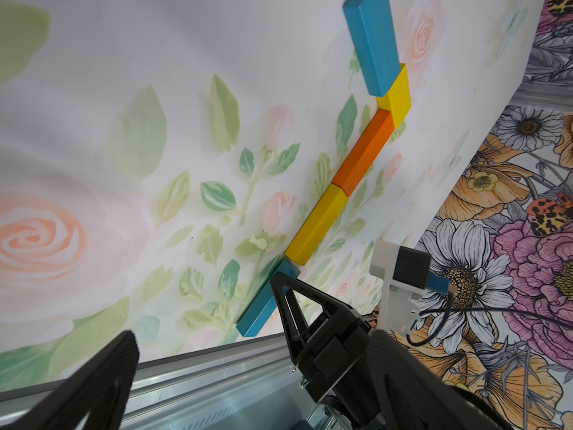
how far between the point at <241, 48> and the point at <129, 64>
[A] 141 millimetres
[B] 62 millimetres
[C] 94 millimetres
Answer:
[B]
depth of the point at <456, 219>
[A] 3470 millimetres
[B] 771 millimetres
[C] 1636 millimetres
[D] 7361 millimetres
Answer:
[B]
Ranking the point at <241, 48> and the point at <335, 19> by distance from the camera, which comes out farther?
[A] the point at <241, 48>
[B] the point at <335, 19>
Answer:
[B]
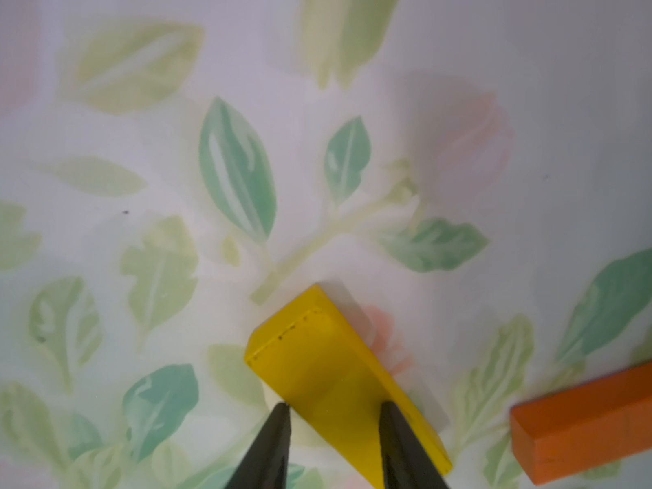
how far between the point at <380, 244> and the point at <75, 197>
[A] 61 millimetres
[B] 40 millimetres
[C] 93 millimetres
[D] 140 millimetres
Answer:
[C]
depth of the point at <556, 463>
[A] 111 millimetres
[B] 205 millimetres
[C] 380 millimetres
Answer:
[A]
